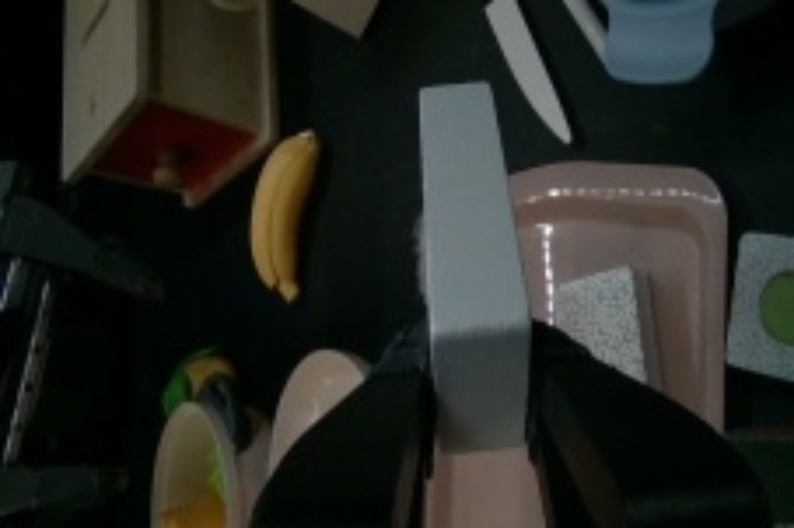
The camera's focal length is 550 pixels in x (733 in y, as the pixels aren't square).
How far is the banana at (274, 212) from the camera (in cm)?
38.3
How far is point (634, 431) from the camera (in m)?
0.09
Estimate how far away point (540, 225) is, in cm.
27.6
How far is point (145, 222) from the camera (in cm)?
62.4
